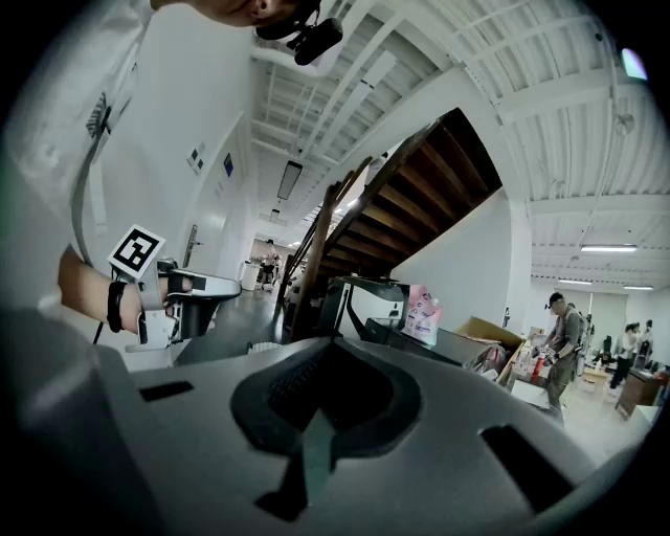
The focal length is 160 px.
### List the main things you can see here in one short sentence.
There is a wooden staircase, a white door, a pink bag, a cardboard box, several people, and a hand holding a device with a black-and-white square marker.

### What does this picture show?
A wide-angle view of a bright white indoor workspace with a wooden staircase, a person holding a gripper-like device on the left, and other people standing among boxes and desks on the right.

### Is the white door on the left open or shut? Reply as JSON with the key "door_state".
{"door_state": "shut"}

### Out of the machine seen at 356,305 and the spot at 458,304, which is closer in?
The machine seen at 356,305

